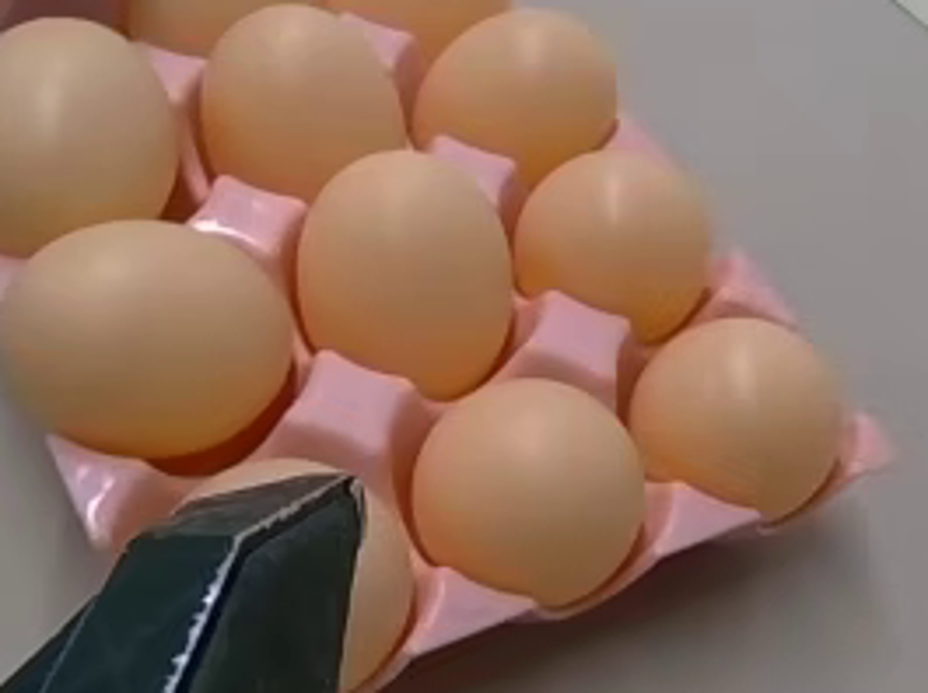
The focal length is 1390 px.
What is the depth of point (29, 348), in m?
0.22
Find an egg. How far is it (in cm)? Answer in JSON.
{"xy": [530, 474], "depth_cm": 22.5}
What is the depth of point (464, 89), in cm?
29.5
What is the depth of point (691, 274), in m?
0.28
